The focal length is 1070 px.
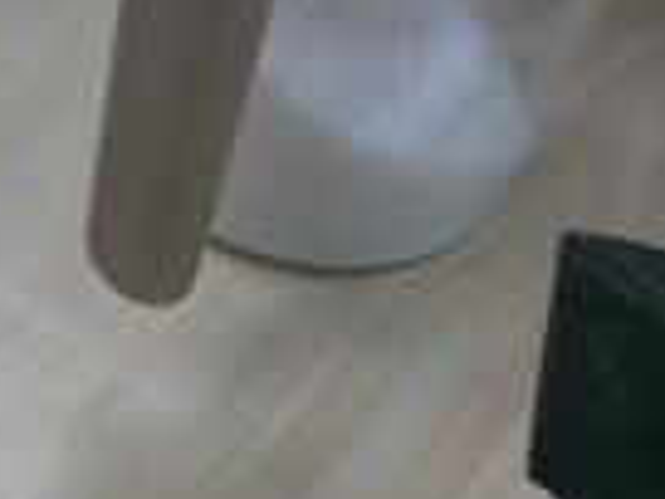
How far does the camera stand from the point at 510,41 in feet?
0.546

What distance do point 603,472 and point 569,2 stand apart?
0.089 metres

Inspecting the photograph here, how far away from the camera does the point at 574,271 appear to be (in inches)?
3.94

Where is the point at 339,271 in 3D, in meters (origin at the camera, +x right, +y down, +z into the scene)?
(0.000, 0.004, 0.195)

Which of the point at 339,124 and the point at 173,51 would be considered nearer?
the point at 173,51

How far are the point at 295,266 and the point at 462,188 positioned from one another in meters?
0.031

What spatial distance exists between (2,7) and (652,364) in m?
0.172

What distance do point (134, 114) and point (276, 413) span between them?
62 millimetres

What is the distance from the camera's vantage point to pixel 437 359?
7.39 inches

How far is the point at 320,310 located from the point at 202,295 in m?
0.020

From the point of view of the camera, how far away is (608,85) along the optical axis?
249 mm

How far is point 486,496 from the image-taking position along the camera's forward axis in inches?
6.80

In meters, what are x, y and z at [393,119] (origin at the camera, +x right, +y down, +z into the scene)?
(0.008, -0.020, 0.170)

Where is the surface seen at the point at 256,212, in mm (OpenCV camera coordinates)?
(-13, -6, 182)

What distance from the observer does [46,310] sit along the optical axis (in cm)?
17.3

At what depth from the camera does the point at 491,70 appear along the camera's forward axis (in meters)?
0.170

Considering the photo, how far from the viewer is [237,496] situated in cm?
16.1

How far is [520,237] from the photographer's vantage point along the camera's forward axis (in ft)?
0.694

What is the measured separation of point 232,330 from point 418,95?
0.049m
